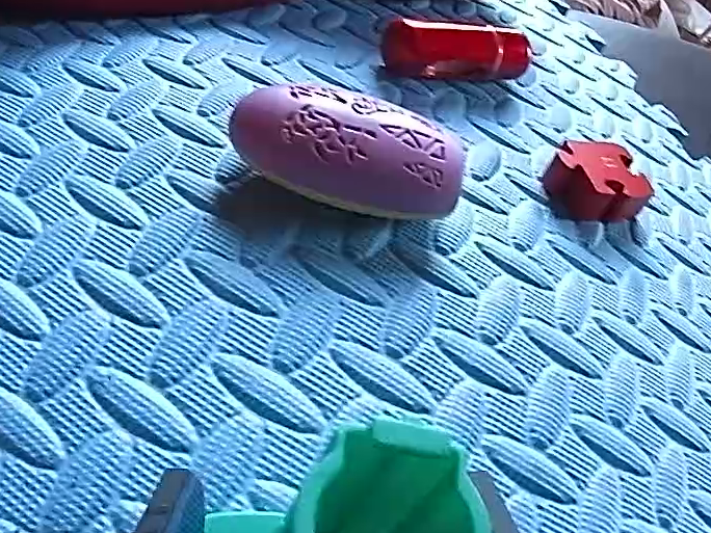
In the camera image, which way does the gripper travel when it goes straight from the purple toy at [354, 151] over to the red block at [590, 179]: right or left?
right
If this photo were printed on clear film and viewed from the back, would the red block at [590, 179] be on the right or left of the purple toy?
left
